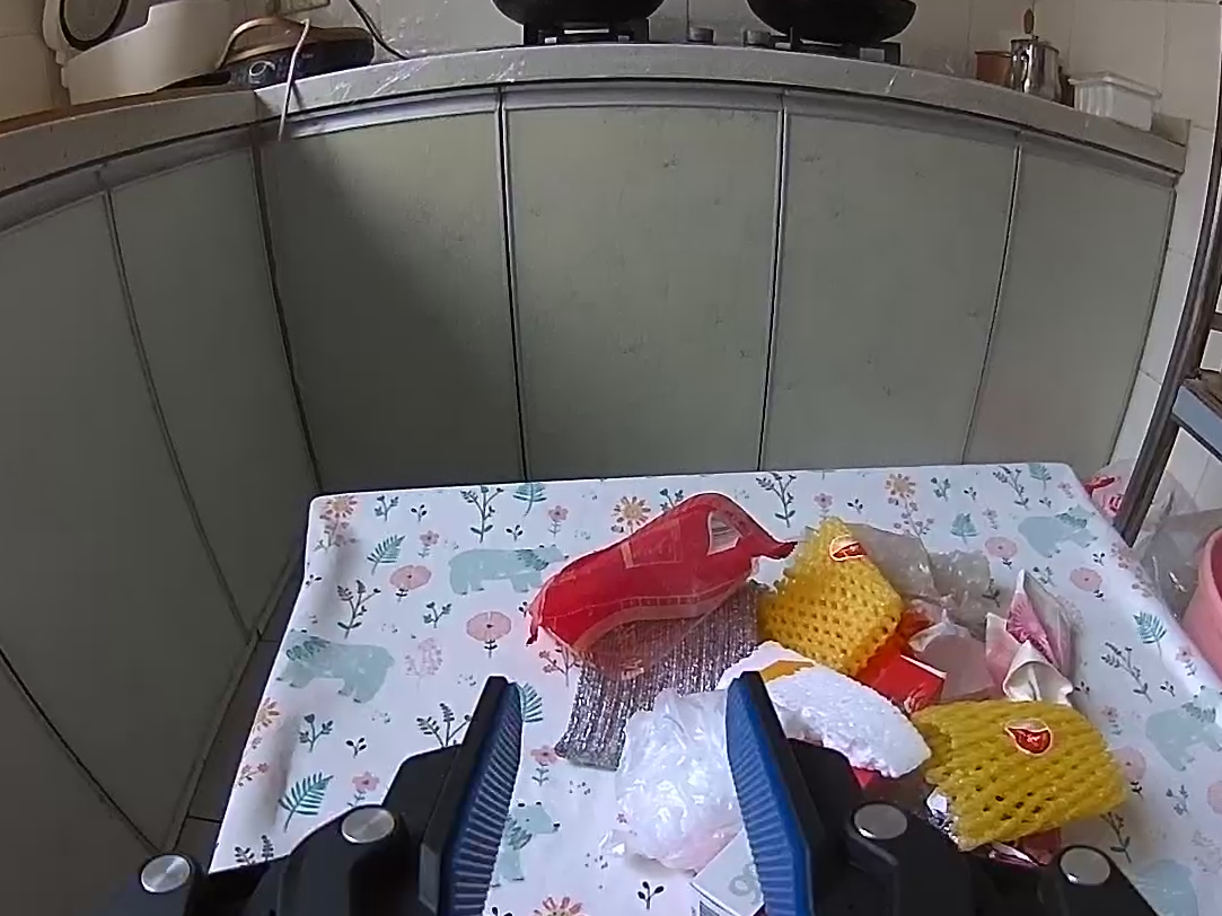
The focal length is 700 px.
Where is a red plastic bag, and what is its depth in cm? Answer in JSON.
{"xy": [699, 551], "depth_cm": 29.6}
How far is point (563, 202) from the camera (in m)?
0.911
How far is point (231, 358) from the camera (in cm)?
83.4
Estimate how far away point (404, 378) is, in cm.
105.6
